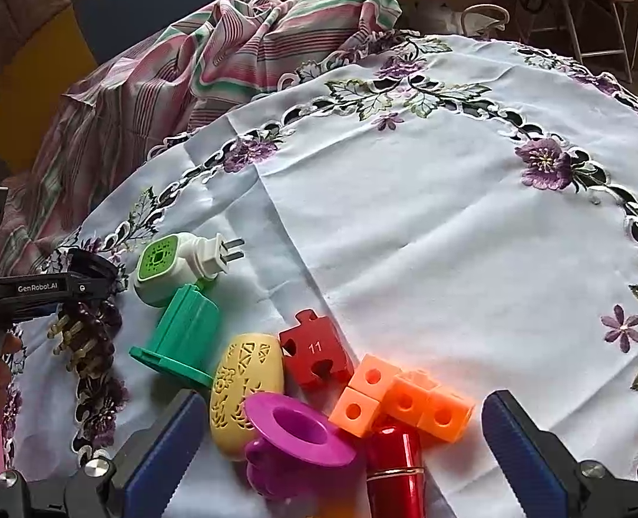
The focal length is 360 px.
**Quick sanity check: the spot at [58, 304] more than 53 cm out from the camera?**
Nope.

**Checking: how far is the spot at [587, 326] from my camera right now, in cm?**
15.8 cm.

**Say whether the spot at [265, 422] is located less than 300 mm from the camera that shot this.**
Yep.

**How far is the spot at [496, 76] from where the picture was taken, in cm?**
32.7 cm.

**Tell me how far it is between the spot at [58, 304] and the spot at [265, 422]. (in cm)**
21.5 cm.

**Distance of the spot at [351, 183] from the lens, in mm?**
286 mm.

